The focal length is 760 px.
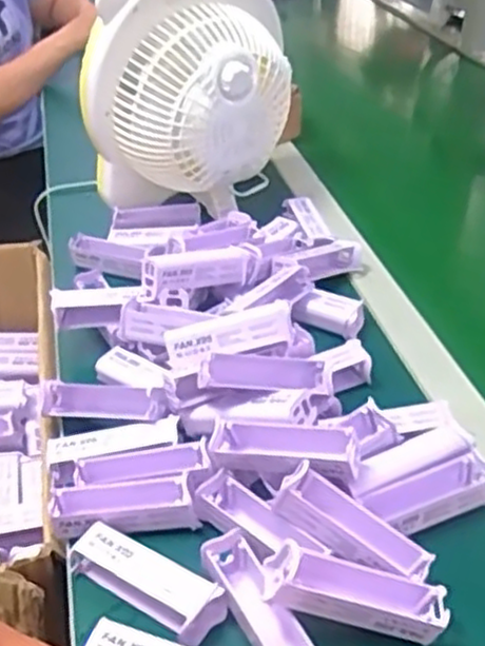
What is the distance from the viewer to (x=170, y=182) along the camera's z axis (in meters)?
0.832

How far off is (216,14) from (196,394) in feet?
1.345

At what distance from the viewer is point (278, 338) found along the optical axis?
0.596 meters

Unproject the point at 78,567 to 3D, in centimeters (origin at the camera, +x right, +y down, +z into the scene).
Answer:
(-11.1, 16.4, 52.0)

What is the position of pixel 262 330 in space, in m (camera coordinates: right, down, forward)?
(0.015, 0.005, 0.596)

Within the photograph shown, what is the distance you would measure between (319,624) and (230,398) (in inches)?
6.88

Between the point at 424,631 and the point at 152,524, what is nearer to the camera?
the point at 424,631

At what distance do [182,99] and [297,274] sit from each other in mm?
222

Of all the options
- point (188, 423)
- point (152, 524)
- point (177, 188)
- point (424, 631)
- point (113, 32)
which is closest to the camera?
point (424, 631)

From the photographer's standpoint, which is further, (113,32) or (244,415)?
(113,32)

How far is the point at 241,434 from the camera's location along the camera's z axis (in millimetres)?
550

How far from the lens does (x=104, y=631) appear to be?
1.508 feet

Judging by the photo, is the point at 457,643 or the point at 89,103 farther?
the point at 89,103

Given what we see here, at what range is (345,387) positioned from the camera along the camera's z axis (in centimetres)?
64.9

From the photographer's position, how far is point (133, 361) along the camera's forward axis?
655 mm

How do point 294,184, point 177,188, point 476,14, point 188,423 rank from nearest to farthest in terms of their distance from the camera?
point 188,423
point 177,188
point 294,184
point 476,14

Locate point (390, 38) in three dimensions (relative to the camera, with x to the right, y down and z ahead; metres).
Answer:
(0.510, -0.980, 2.603)

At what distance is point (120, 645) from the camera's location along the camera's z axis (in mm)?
452

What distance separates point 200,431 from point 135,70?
40.4 cm

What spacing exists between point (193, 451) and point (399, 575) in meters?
0.168

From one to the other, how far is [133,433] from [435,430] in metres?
0.226

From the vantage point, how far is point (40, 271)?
2.731ft

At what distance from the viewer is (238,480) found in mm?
547
